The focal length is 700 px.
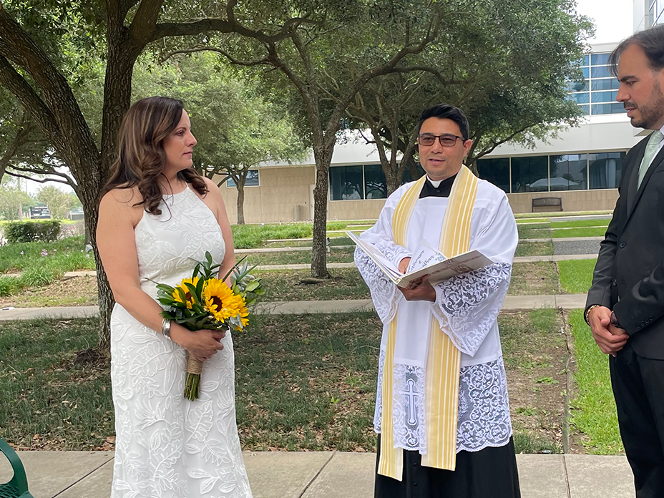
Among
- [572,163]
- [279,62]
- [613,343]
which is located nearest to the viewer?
[613,343]

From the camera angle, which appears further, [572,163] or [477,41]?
[572,163]

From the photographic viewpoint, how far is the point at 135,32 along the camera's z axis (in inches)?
307

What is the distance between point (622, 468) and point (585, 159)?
42.5 meters

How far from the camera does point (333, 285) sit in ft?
44.5

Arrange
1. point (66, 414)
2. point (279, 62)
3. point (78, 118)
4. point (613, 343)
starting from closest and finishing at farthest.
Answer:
point (613, 343) < point (66, 414) < point (78, 118) < point (279, 62)

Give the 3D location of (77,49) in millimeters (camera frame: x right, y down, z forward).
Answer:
(-4715, -3696, 13087)

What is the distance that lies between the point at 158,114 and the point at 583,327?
279 inches

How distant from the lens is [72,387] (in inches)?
278

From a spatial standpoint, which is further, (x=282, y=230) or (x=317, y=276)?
(x=282, y=230)

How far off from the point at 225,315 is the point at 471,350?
1.06 m

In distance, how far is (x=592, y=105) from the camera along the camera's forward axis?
147 feet

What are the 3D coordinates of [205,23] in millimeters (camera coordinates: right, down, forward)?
(-1563, -2786, 8706)

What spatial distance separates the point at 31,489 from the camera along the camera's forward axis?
4.57 metres

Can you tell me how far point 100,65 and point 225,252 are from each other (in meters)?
17.8

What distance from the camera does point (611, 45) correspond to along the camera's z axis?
41068 millimetres

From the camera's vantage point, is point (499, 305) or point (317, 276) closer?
point (499, 305)

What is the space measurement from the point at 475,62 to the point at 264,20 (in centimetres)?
654

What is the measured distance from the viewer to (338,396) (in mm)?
6390

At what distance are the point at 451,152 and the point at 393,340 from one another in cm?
89

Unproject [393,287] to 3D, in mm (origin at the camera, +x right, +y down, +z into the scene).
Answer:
(279, 177, 3185)

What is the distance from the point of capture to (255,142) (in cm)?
3767

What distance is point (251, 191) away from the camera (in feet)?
165
